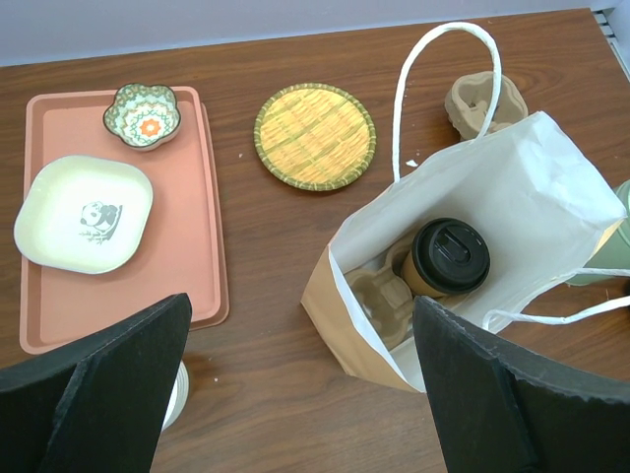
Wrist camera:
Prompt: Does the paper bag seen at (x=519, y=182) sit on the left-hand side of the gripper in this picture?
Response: No

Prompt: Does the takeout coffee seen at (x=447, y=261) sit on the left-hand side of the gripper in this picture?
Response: No

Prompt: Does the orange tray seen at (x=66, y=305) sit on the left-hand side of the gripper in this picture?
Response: Yes

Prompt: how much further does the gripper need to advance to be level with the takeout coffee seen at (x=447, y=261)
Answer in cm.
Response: Roughly 17.5 centimetres

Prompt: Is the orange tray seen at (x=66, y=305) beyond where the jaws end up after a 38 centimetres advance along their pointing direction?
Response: No

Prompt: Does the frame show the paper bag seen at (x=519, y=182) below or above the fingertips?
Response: Above

